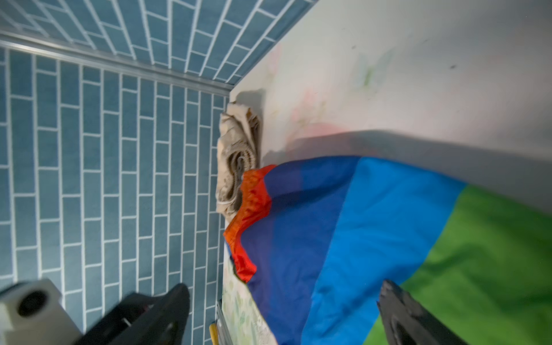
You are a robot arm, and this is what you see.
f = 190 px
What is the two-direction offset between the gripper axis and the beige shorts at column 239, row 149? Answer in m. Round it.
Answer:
Shift 0.08m left and 0.04m down.
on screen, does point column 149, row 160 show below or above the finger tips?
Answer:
Point column 149, row 160 appears above the finger tips in the photo.
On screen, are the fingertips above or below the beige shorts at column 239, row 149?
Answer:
In the picture, the fingertips are below the beige shorts at column 239, row 149.
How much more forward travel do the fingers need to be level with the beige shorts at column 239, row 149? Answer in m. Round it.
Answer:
0.32m or so.
